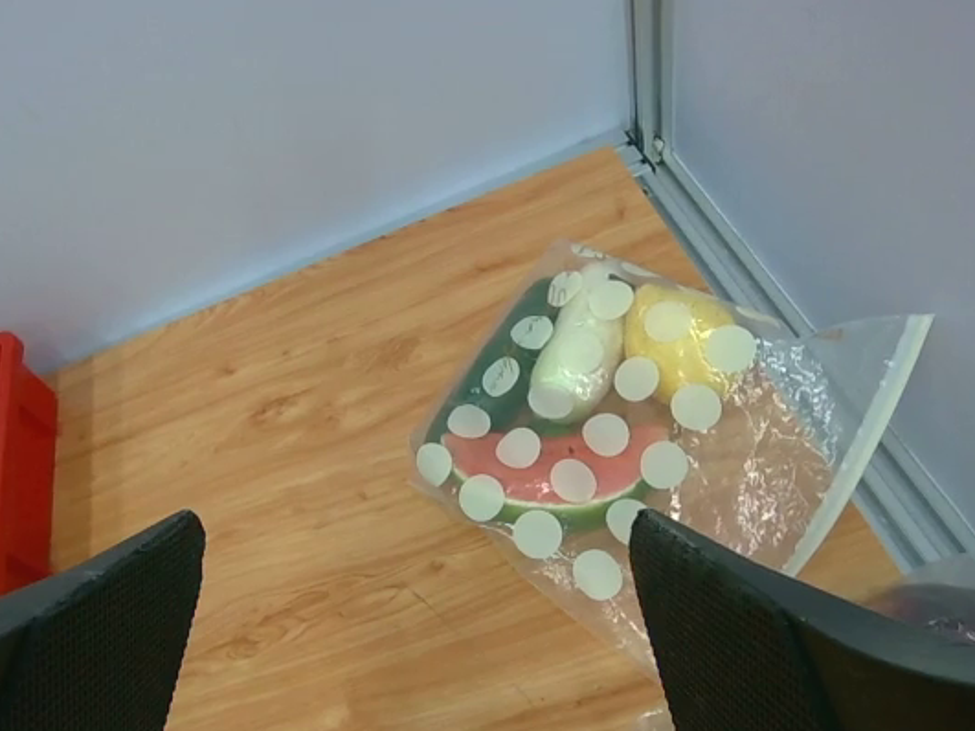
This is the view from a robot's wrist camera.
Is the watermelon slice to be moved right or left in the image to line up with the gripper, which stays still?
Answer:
Left
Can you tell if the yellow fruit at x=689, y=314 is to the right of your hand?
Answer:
Yes
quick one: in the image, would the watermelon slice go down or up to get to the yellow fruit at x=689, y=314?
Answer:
Up
